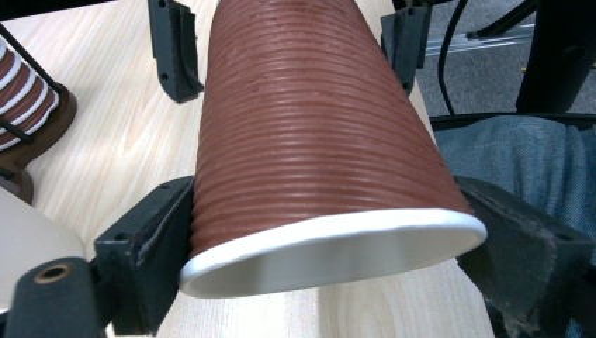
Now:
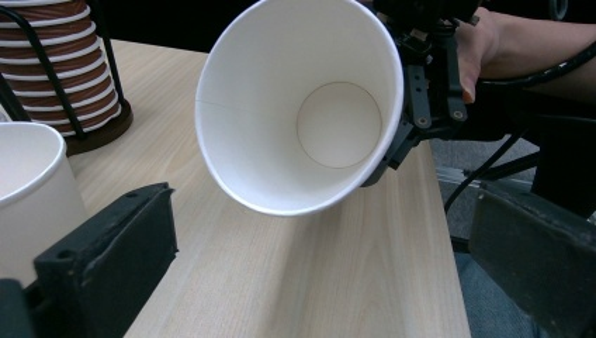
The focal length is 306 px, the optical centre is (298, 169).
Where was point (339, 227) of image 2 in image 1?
hidden
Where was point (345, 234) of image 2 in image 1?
hidden
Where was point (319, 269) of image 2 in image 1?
hidden
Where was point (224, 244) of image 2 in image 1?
hidden
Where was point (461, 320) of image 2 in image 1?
hidden
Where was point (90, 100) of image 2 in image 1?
[14, 100]
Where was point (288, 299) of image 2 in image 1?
hidden
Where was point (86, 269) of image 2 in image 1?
on the gripper
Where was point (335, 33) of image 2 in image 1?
out of view
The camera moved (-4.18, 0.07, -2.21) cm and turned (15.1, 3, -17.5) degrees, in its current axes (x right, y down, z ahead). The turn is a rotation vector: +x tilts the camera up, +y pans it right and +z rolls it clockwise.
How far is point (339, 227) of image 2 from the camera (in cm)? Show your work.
In image 1: hidden, so can't triangulate
Depth by eye: about 25.1 cm
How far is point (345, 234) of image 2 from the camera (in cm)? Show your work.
In image 1: hidden, so can't triangulate
Depth by eye: about 24.7 cm
